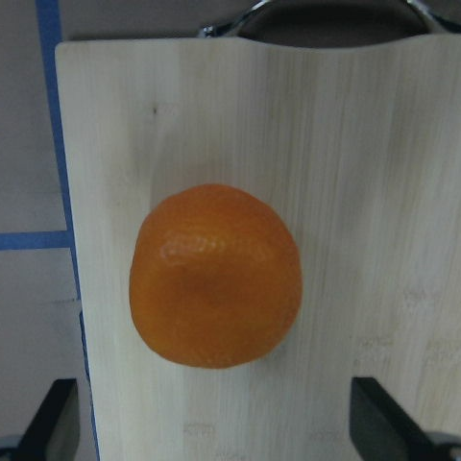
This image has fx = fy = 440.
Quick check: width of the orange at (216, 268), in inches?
roughly 2.5 in
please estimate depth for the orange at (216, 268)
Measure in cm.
14.8 cm, roughly.
